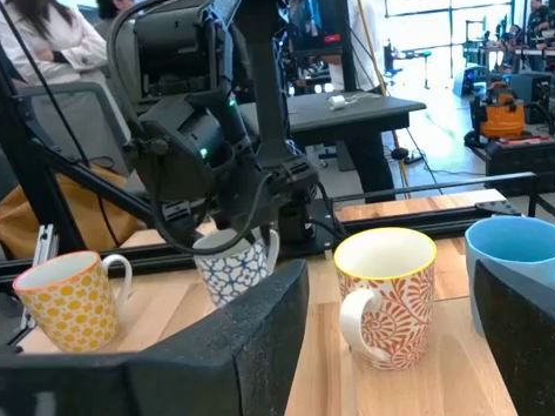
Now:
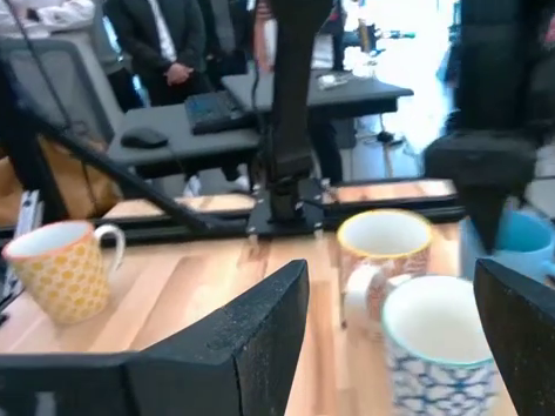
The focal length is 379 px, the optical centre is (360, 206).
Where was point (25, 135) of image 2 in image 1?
[39, 170]
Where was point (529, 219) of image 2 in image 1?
[542, 226]
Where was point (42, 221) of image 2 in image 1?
[57, 254]
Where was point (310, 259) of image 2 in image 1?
[319, 279]
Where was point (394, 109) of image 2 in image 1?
[407, 125]
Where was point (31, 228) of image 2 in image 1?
[45, 261]
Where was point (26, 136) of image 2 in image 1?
[40, 171]
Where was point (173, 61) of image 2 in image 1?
hidden
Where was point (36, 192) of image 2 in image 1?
[51, 225]
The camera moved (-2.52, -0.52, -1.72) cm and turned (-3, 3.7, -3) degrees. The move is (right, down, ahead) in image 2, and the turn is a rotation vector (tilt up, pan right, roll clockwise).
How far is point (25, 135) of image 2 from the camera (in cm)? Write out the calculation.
Same point in image 1: (39, 170)
Lens distortion: small
Without the rotation = (39, 170) rotated by (3, -3.7, 3) degrees = (-5, 128)
Disparity in x = -5 - 25 = -30 px
Pixels from centre = -5 - 360 = -365 px
Depth = (focal length * move right - pixels from centre * move ahead) / disparity = (379 * (-2.52) - (-365) * (-1.72)) / (-30) = (-955.08 - 627.8) / (-30) = -1582.88 / (-30) = 52.8 cm
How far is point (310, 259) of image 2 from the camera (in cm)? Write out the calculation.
Same point in image 1: (319, 279)
Lens distortion: small
Without the rotation = (319, 279) rotated by (3, -3.7, 3) degrees = (291, 256)
Disparity in x = 291 - 310 = -19 px
Pixels from centre = 291 - 360 = -69 px
Depth = (focal length * move right - pixels from centre * move ahead) / disparity = (379 * (-2.52) - (-69) * (-1.72)) / (-19) = (-955.08 - 118.68) / (-19) = -1073.76 / (-19) = 56.5 cm
